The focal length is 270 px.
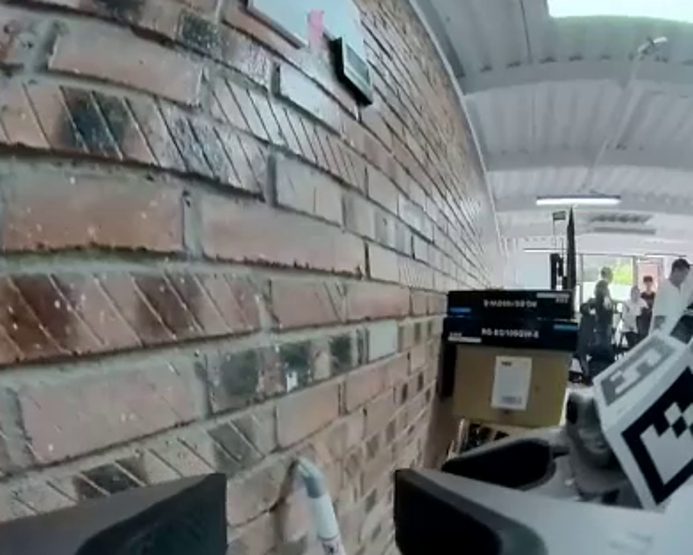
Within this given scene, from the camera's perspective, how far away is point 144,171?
0.471 feet

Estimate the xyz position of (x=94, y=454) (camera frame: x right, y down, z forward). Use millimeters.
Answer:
(-144, 96, 90)

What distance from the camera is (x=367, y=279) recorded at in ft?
1.25

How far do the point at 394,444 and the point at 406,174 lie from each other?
1.770 feet

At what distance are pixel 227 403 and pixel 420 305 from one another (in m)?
0.48

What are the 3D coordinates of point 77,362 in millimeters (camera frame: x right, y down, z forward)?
(-146, 39, 97)

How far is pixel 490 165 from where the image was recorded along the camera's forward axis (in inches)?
125.25

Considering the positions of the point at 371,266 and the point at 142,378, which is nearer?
the point at 142,378

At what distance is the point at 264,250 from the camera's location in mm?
226

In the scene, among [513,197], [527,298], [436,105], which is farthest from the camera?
[513,197]

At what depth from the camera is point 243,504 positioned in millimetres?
170

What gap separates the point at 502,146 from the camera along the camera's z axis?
2943 millimetres

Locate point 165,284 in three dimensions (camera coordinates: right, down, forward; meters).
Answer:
(-0.115, 0.000, 0.150)

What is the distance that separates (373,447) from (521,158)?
12.297ft

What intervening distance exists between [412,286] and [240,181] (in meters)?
0.41

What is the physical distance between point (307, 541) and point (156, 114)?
1.510 ft

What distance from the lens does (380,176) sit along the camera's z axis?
0.44 m

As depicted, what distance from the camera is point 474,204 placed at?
5.174 ft

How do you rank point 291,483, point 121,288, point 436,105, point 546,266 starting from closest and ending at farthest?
1. point 121,288
2. point 291,483
3. point 436,105
4. point 546,266

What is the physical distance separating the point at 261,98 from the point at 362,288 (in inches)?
9.79

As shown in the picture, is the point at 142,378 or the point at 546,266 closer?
the point at 142,378

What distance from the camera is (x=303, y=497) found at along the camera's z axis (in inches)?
9.25

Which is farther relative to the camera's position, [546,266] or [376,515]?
[546,266]
